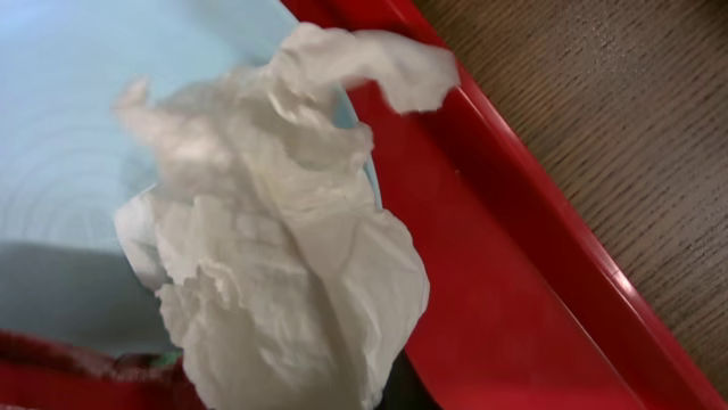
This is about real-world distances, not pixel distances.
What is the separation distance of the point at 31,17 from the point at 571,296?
18.5 cm

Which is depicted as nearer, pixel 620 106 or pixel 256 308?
pixel 256 308

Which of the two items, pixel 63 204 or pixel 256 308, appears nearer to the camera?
pixel 256 308

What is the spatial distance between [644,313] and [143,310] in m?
0.151

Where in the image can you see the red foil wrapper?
(68, 370)

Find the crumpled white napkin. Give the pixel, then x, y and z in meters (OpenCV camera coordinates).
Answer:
(274, 229), at (-0.021, 0.005, 0.086)

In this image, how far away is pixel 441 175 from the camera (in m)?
0.116

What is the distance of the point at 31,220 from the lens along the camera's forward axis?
11.5 cm

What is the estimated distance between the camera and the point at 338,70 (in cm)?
9.0

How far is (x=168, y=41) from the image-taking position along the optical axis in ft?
0.360

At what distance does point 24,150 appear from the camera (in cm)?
11.4

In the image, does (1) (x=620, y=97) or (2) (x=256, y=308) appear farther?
(1) (x=620, y=97)

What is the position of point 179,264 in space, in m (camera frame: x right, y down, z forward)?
(-0.046, 0.015, 0.092)

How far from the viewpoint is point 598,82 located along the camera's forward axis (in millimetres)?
115

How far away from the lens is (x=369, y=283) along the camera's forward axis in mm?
79

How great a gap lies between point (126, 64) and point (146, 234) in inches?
2.08

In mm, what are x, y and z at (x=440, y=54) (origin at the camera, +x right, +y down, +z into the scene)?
(19, -39, 93)

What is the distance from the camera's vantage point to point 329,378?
6.6cm

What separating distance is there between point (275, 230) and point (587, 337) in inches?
4.14

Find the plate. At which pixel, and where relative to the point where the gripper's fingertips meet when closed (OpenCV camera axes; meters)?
(68,114), offset (-0.091, -0.062, 0.019)
